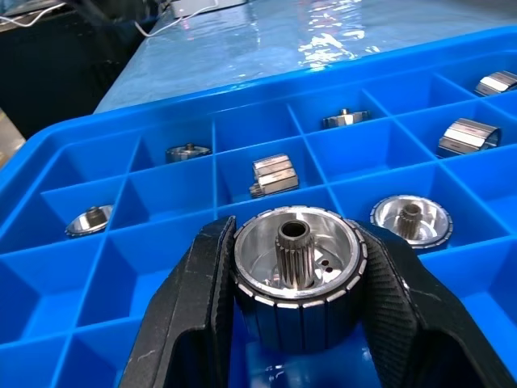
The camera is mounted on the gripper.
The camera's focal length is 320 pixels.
Prompt: The roller less wide than 43 millimetres? True or false?
Response: true

